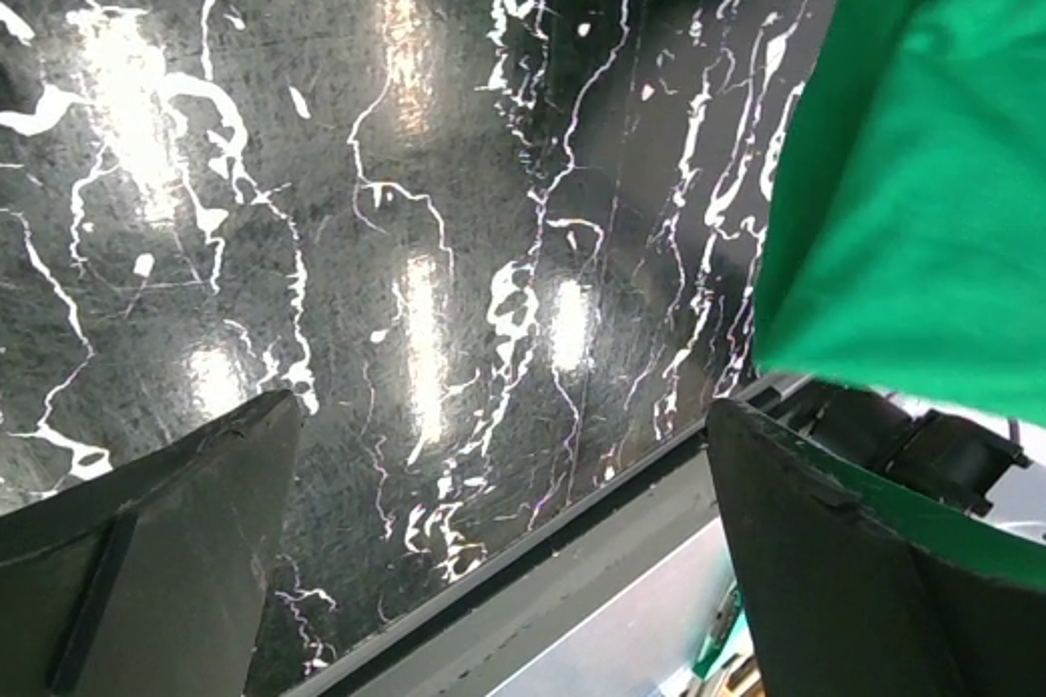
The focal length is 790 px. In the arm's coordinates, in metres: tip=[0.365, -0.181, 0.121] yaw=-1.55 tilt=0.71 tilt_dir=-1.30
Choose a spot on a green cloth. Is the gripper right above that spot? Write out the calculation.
Green cloth: at (960, 236)
Where the gripper would land: (256, 173)
Offset right in the picture ~ 0.141 m
Offset up in the picture ~ -0.011 m
Picture right, in the arm's axes = (cos(yaw), sin(yaw)) = (cos(-1.55), sin(-1.55)) = (0.021, -1.000)
Picture up, in the arm's axes = (-sin(yaw), cos(yaw)) = (1.000, 0.021)
Move = offset right * picture right + offset up * picture up = 0.141 * (0.021, -1.000) + (-0.011) * (1.000, 0.021) = (-0.008, -0.141) m
New position = tip + move = (0.365, -0.181) + (-0.008, -0.141) = (0.357, -0.322) m
Length of the move = sqrt((-0.008)**2 + (-0.141)**2) = 0.141 m
Lined up (within 0.02 m)? 0.141 >= 0.02, so no
